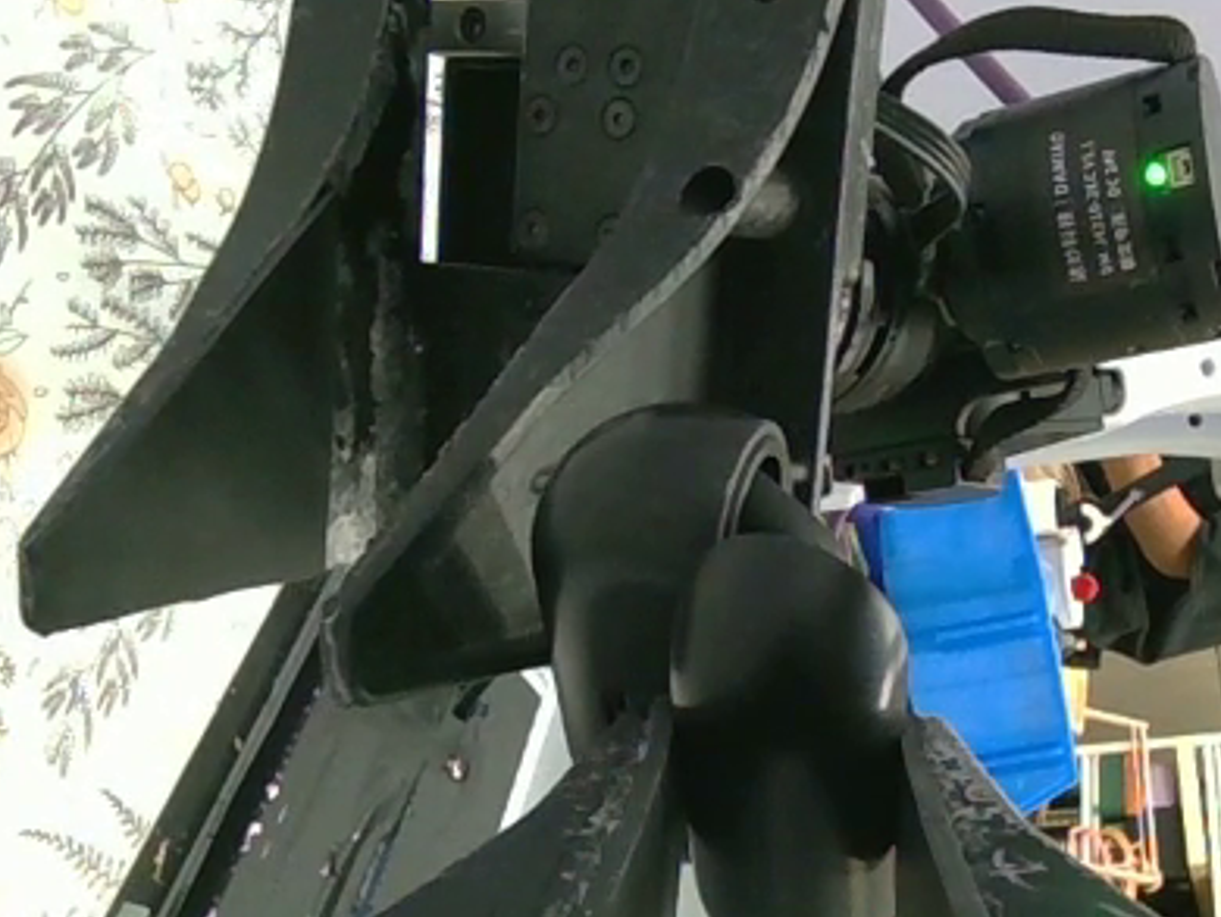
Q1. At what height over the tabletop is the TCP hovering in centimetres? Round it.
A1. 27

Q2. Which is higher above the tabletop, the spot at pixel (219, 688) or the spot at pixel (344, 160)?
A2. spot at pixel (344, 160)

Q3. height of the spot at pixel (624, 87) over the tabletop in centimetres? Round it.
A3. 23

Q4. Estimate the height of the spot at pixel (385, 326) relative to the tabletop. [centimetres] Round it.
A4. 19

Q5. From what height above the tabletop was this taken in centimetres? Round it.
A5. 32

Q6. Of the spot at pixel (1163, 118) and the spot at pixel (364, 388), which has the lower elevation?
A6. spot at pixel (364, 388)

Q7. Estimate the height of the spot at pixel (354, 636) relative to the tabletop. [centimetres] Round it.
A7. 22

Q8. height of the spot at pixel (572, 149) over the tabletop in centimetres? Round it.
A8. 22

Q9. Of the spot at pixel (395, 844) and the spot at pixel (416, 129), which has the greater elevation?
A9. spot at pixel (416, 129)

